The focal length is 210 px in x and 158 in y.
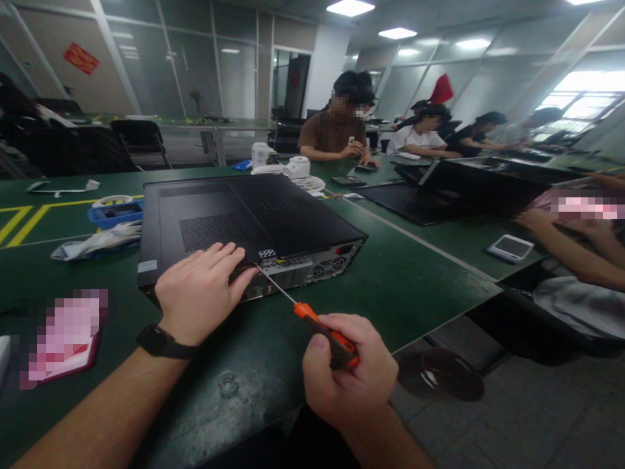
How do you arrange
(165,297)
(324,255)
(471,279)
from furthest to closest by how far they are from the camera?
(471,279) → (324,255) → (165,297)

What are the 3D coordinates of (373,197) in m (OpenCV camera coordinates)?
(0.247, -0.205, 0.915)

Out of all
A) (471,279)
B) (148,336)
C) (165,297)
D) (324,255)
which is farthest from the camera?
(471,279)

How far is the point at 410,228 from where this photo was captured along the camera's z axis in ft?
2.40

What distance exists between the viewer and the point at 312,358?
17.7 centimetres

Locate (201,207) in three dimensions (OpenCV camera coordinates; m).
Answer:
(-0.224, -0.073, 0.388)

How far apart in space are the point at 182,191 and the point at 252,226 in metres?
0.23

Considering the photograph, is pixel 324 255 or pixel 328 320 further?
pixel 324 255

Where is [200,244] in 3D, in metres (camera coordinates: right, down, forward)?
(-0.174, 0.020, 0.298)

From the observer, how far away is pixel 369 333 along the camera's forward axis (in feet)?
0.60

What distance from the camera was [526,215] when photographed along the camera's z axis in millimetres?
874

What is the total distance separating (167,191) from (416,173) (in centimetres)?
119.0

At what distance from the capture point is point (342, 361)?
0.612 ft

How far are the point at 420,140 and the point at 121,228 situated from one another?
7.651 ft

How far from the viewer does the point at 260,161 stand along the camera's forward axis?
3.341 ft

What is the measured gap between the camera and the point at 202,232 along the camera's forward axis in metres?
0.32

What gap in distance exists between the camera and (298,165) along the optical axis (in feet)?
2.62

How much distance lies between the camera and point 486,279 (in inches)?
22.35

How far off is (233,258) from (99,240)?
42.0 centimetres

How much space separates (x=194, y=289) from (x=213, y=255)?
6.8 cm

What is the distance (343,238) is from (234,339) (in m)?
0.29

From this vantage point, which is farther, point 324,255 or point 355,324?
point 324,255
